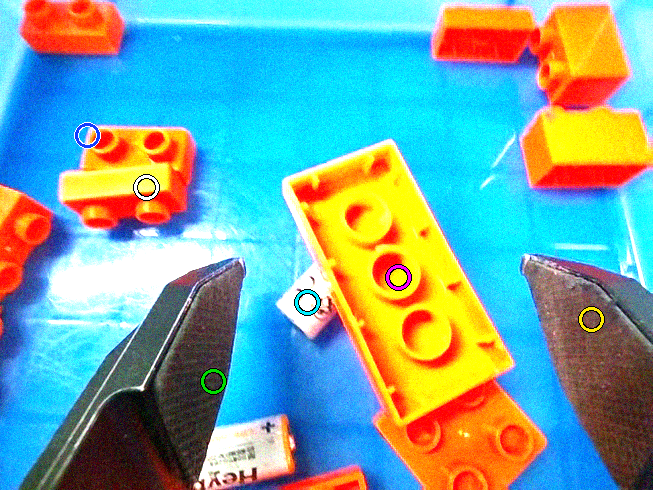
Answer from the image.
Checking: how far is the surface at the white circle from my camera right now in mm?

120 mm

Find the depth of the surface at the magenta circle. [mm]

106 mm

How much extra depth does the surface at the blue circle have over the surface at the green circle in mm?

67 mm

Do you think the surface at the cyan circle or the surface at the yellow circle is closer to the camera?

the surface at the yellow circle

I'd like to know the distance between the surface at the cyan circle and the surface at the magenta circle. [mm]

26 mm

